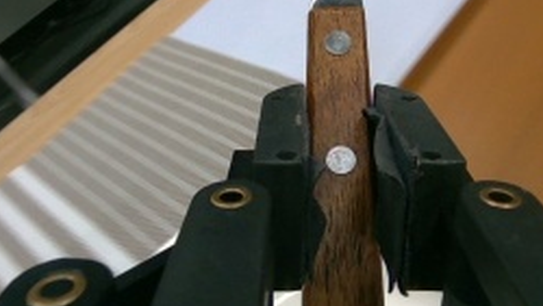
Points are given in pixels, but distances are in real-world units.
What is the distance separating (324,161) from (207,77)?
0.874 feet

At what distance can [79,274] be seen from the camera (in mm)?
67

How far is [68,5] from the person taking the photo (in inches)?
78.43

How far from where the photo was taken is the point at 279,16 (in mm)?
376

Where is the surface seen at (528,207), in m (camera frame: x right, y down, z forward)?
(0.040, 0.008, 0.070)

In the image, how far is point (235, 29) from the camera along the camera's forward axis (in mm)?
385

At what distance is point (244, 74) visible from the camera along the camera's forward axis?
341 mm

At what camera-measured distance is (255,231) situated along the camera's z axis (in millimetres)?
70

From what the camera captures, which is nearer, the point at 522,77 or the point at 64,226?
the point at 522,77

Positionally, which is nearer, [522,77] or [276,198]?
[276,198]

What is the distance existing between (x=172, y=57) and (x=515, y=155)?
270mm

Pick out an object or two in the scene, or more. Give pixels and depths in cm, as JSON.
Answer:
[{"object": "fork", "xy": [342, 155], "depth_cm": 10.2}]

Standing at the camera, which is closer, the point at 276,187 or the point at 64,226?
the point at 276,187

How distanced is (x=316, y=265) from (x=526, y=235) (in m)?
0.041

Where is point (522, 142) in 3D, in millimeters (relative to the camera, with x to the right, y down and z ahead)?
(125, -5, 225)

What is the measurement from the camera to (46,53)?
1868mm

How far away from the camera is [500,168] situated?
8.66 inches

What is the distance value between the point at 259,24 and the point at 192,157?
0.135m
